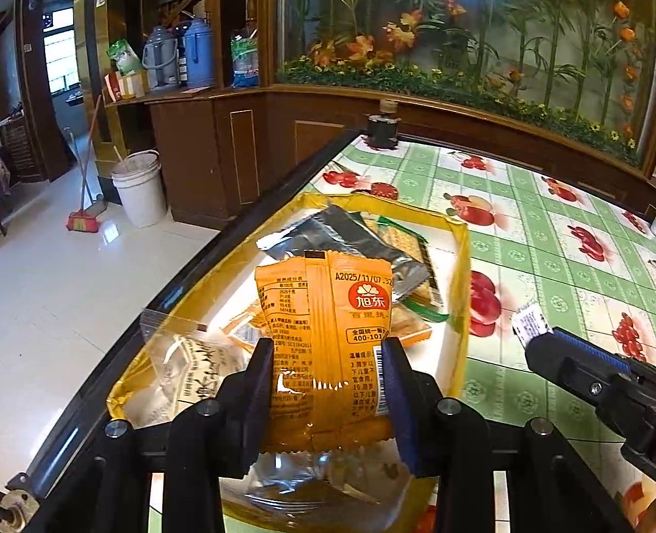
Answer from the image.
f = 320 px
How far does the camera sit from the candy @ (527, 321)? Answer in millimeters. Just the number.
127
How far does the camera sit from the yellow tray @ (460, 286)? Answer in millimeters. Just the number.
250
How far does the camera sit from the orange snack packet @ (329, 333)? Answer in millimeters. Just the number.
119
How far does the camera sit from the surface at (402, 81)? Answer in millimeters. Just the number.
1114
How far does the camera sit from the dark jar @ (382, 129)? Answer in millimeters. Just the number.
551
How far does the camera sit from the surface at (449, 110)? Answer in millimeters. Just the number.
1053
